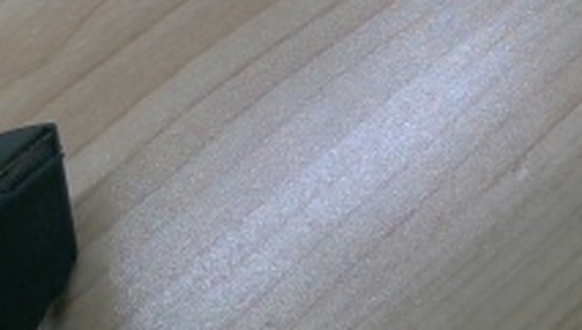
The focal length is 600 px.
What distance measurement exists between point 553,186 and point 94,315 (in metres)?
0.080

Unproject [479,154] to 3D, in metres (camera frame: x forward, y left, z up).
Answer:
(0.104, -0.034, 0.002)

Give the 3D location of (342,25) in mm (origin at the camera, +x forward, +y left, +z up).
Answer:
(115, -10, 27)

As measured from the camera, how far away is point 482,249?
0.321 ft

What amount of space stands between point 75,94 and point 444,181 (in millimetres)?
69

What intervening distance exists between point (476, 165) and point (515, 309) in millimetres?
25

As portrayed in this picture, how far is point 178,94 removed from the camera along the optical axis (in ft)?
0.362

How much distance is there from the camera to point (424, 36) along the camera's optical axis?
0.114m

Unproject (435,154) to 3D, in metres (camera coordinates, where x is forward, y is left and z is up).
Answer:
(0.104, -0.026, 0.002)

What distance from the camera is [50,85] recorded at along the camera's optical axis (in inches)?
4.39

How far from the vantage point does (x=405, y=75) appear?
111mm

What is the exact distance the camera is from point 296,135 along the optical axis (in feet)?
0.349

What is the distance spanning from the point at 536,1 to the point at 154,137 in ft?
0.261

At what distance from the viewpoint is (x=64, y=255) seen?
94mm

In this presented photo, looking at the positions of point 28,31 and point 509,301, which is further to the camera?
point 28,31

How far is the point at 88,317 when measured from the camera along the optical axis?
3.76 inches

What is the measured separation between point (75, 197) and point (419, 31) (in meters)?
0.070

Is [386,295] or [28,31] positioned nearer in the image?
[386,295]

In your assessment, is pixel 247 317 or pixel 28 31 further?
pixel 28 31

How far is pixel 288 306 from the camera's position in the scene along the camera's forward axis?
3.74 inches
